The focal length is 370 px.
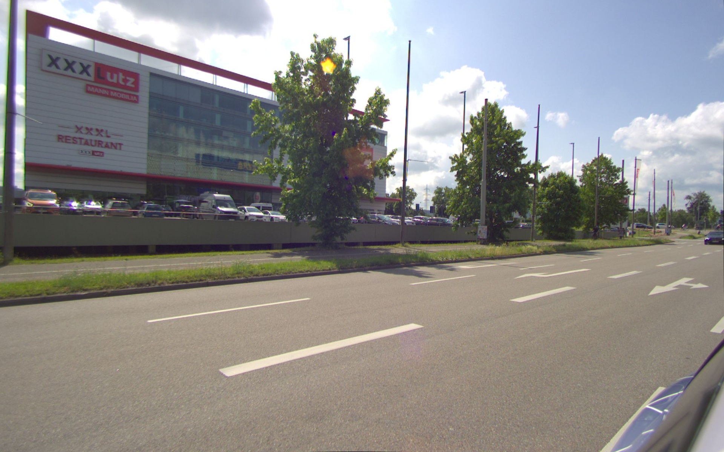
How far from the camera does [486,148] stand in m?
25.6

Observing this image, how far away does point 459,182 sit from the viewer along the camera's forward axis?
93.8 feet

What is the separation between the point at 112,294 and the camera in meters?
7.78

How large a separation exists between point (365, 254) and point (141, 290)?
9.38 m

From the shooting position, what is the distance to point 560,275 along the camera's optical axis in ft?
38.0

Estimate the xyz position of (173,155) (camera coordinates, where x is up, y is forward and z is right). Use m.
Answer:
(11.51, 67.43, -33.07)

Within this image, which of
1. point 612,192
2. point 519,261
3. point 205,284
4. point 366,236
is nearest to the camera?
point 205,284

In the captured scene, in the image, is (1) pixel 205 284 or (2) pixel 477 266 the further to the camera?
(2) pixel 477 266

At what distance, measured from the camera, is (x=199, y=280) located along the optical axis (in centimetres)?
902

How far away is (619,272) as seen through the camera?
12.3 meters

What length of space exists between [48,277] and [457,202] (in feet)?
86.3

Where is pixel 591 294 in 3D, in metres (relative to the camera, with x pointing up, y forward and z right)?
(-1.56, 8.33, 5.20)

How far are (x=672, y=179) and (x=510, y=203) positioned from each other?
64.1 meters

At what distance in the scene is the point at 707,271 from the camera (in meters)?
12.9

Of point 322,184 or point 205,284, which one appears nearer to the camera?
point 205,284

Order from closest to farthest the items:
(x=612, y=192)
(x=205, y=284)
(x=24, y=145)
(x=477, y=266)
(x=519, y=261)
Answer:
1. (x=205, y=284)
2. (x=477, y=266)
3. (x=519, y=261)
4. (x=612, y=192)
5. (x=24, y=145)

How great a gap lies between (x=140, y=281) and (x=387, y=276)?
6168mm

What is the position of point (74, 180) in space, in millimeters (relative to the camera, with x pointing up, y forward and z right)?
(6193, 57972, -43770)

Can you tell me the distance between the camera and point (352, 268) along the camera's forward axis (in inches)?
469

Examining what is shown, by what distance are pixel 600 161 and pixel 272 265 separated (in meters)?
44.4

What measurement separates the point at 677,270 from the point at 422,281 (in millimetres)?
10310

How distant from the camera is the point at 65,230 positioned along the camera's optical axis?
15.8 m
